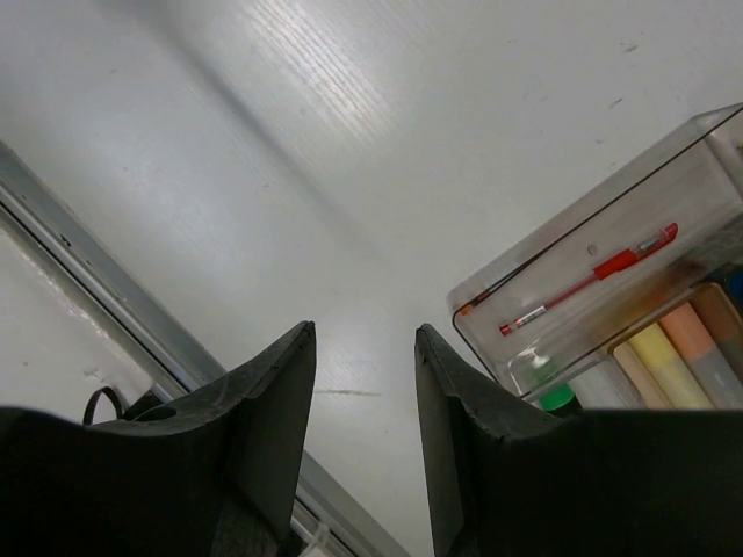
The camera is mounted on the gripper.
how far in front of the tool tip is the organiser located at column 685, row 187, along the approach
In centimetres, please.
18.4 cm.

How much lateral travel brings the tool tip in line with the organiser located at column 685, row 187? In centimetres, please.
Right 22.8 cm.

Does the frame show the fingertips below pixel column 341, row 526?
No.

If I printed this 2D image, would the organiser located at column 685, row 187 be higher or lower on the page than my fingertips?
Higher.

